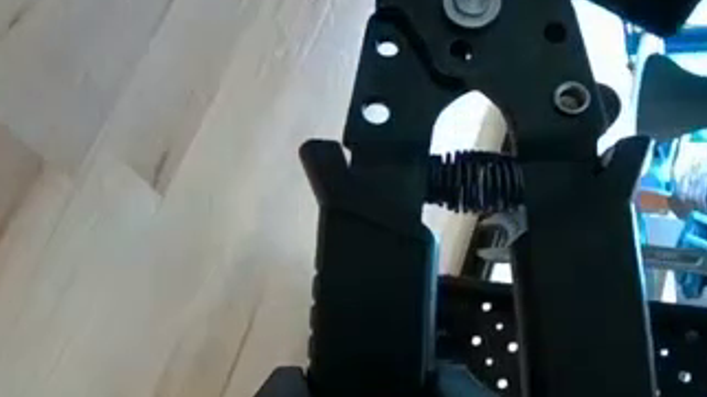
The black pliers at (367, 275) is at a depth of 0.099m.
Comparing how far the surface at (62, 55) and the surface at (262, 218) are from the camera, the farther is the surface at (262, 218).
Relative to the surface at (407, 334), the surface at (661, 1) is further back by 0.126m.
